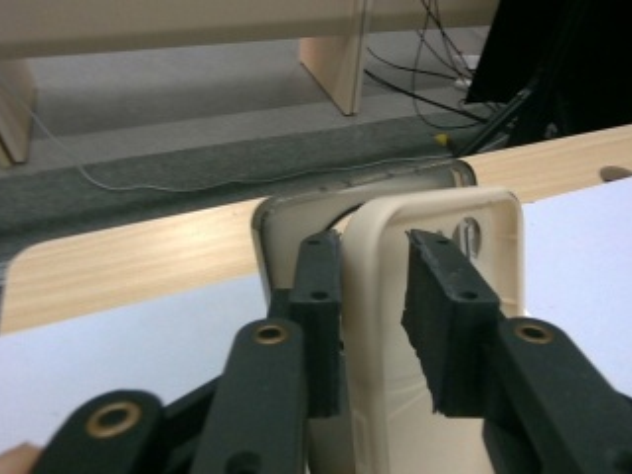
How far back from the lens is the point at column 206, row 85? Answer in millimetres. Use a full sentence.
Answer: The camera sees the point at column 206, row 85 at a depth of 1961 mm.
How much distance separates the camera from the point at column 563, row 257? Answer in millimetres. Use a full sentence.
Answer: The estimated depth of the point at column 563, row 257 from the camera is 312 mm.
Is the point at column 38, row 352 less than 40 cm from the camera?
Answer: yes
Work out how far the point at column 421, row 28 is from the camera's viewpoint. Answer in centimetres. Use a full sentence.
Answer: The distance from the camera to the point at column 421, row 28 is 159.7 cm.
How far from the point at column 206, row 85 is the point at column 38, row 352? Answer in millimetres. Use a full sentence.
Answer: The distance separating the point at column 38, row 352 and the point at column 206, row 85 is roughly 1898 mm.
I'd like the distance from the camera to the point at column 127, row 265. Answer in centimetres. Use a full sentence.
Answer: The estimated depth of the point at column 127, row 265 from the camera is 32.6 cm.
